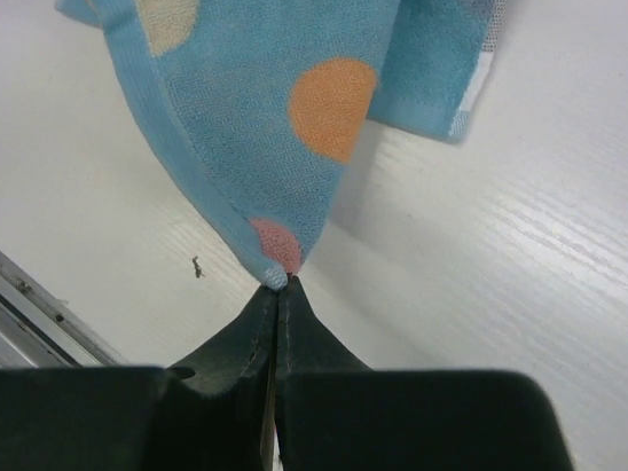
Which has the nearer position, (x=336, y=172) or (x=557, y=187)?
(x=336, y=172)

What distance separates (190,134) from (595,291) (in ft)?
0.604

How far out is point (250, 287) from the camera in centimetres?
23.8

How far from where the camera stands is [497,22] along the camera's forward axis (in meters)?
0.204

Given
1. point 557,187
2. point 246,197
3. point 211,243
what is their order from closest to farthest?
point 246,197 < point 557,187 < point 211,243

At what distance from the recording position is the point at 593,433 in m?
0.203

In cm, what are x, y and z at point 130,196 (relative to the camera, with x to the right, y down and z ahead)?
(-10.5, -2.2, 25.5)

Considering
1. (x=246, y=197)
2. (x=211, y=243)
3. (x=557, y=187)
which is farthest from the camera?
(x=211, y=243)

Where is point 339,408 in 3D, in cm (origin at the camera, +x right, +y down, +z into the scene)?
(0.2, 1.2, 3.2)

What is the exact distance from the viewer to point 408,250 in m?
0.220

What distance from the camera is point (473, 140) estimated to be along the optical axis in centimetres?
21.3

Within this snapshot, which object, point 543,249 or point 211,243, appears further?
point 211,243

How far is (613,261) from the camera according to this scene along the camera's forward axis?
20.1cm

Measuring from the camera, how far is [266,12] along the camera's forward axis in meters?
0.184

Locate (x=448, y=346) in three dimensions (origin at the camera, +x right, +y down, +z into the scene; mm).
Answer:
(63, 52, 216)

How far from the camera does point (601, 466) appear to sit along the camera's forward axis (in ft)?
0.663

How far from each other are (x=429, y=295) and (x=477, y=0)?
0.135 m

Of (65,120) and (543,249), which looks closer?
(543,249)

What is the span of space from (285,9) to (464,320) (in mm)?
159

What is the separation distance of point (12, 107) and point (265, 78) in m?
0.195

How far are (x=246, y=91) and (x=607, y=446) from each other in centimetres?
21.6

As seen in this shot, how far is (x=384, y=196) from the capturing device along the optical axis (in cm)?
22.2

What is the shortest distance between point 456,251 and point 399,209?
0.033 meters
